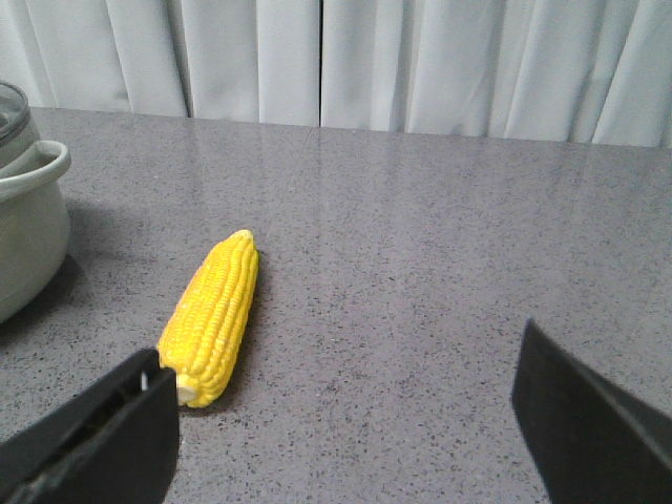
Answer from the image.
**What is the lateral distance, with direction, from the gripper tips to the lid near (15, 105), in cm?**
left 24.9 cm

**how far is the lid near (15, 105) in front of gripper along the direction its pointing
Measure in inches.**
12.3 in

